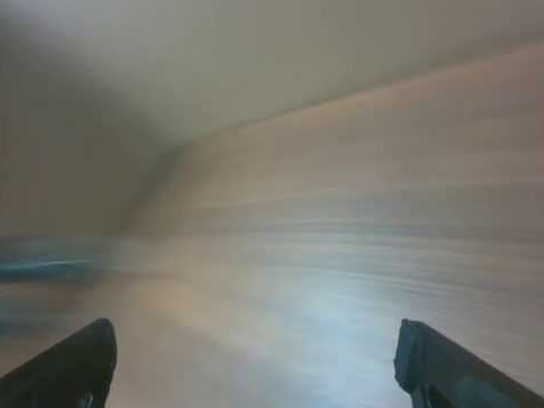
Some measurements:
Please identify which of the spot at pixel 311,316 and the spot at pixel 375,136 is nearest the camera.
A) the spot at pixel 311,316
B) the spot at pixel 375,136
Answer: A)
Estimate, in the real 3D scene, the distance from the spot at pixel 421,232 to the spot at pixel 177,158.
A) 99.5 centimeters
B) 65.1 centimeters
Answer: B)
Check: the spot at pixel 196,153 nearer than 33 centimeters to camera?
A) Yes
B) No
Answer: B)
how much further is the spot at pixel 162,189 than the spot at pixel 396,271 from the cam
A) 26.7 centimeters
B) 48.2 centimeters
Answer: B)
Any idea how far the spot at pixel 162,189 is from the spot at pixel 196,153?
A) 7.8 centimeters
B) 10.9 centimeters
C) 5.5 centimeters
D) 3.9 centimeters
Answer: B)
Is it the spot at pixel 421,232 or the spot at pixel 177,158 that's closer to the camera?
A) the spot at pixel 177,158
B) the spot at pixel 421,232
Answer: B)
